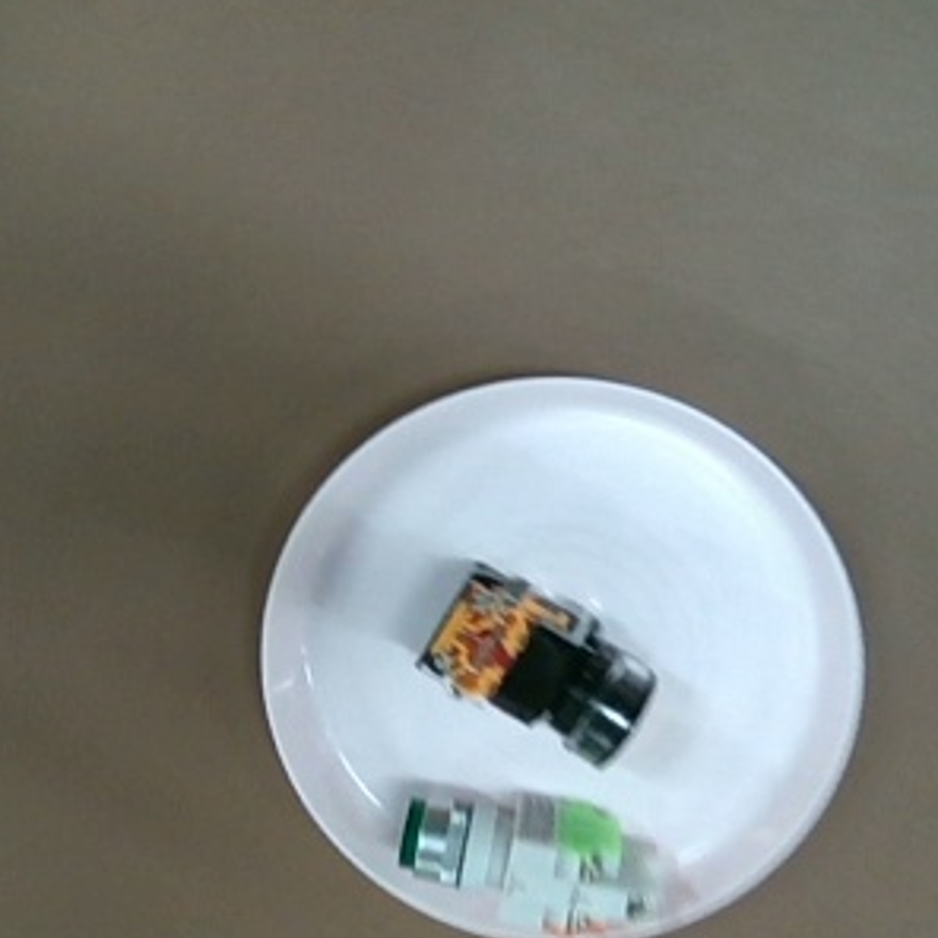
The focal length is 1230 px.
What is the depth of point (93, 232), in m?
0.38
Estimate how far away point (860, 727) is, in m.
0.39
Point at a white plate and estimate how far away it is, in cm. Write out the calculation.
Position in the image: (613, 495)
Edges: (264, 660), (860, 660)
Span in the image = 860 - 264 = 596 px
Physical span ≈ 18.4 cm
Distance = focal length × physical span / span in the image = 1230 × 18.4 / 596 = 38.0 cm
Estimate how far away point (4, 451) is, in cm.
39.8
